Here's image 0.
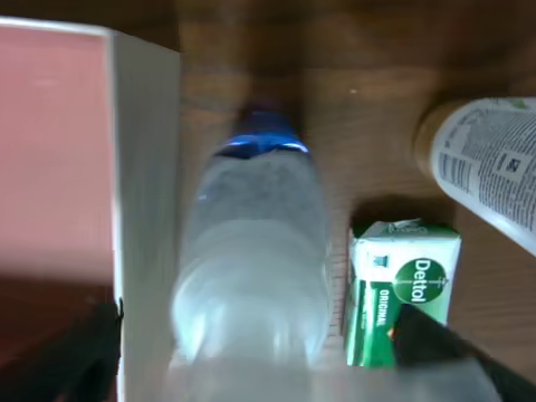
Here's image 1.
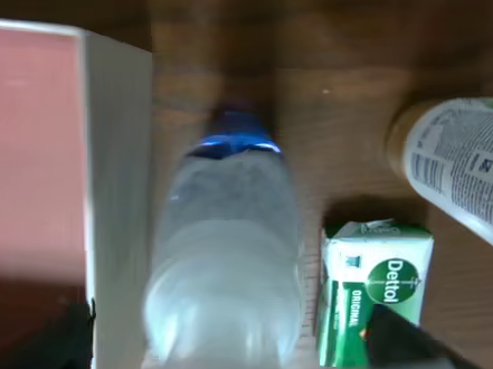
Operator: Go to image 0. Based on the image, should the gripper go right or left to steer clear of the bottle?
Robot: left
